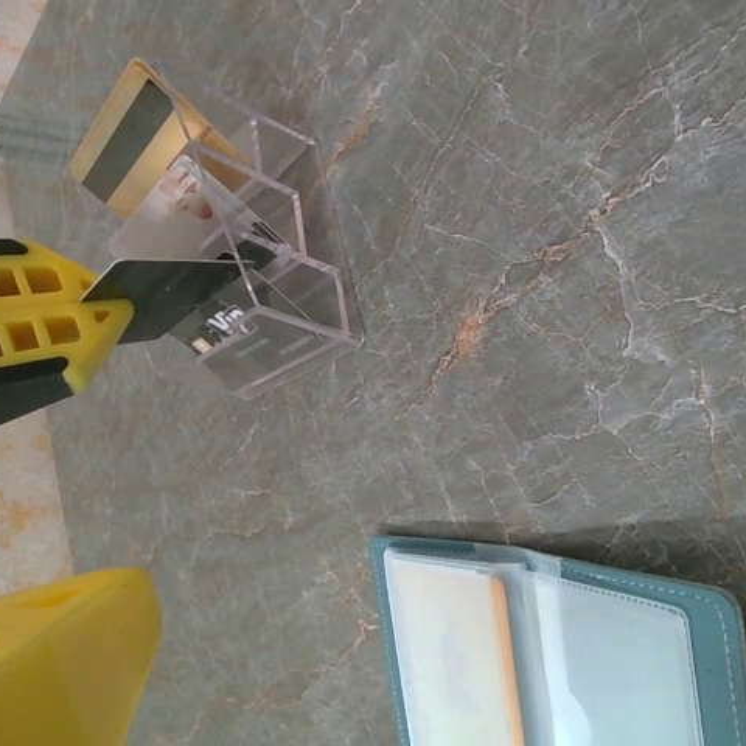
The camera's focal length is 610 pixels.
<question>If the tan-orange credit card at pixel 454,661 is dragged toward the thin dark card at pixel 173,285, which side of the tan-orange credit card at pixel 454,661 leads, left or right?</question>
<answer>Left.</answer>
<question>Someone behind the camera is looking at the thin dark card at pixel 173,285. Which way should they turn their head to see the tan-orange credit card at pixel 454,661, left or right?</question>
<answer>Right.</answer>
